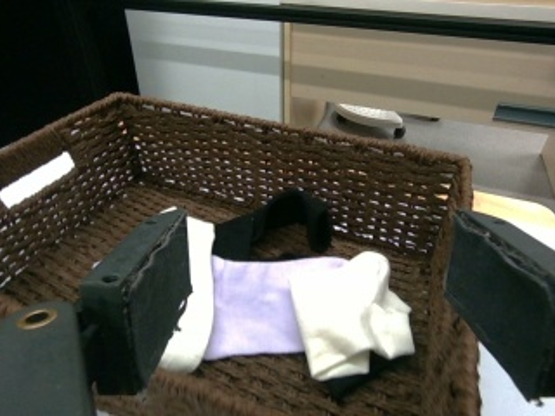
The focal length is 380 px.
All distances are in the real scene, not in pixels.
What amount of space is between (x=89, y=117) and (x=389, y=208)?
32.4 centimetres

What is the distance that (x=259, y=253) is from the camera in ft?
1.271

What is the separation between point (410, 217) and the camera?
0.364m

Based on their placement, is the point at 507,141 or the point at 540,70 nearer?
the point at 540,70

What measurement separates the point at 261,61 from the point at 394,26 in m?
0.609

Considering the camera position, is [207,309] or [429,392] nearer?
[429,392]

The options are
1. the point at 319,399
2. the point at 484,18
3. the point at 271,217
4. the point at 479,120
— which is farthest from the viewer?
the point at 479,120

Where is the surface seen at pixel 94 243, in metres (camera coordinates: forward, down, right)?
(0.401, 0.038, -0.193)

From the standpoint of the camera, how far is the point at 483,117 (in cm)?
136.8

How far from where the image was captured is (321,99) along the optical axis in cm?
152.1

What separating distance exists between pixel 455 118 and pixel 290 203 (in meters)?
1.267

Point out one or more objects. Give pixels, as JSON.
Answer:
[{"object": "white label", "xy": [35, 177]}]

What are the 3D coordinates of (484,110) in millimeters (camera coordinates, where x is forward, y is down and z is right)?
(1352, -358, 757)

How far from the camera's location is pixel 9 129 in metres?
1.331

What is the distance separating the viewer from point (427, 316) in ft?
1.042

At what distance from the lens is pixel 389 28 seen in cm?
101.8

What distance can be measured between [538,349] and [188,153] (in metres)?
0.414

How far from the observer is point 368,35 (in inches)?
51.89
